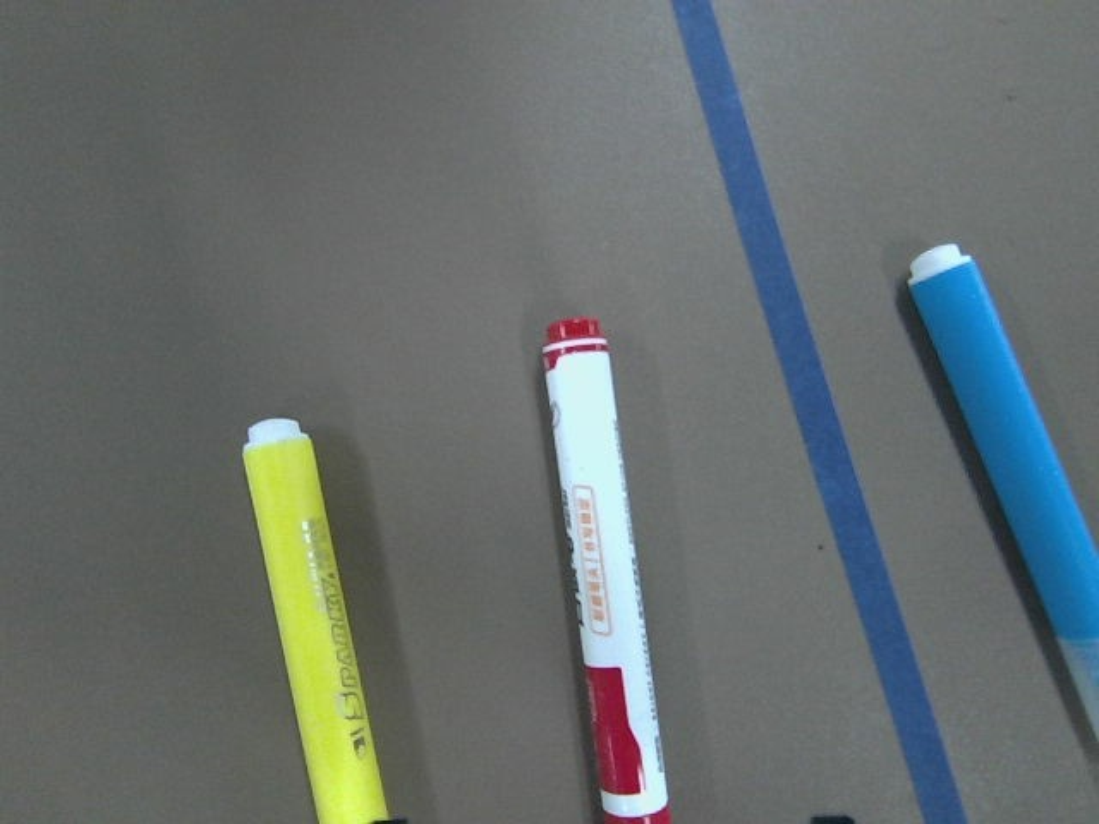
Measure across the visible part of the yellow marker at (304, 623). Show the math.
Actual span ~ 1.5 cm
Endpoints: (278, 629), (346, 616)
Span in pixels = sqrt((346 - 278)**2 + (629 - 616)**2) = 69 px
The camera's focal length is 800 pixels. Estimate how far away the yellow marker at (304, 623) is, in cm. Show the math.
Distance from the camera = focal length * actual span / span in pixels = 800 * 1.5 / 69 = 17.4 cm
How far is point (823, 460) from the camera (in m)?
0.198
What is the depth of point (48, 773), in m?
0.189
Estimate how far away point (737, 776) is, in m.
0.191
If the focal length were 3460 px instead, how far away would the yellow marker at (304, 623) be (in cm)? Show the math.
Distance from the camera = focal length * actual span / span in pixels = 3460 * 1.5 / 69 = 75.2 cm
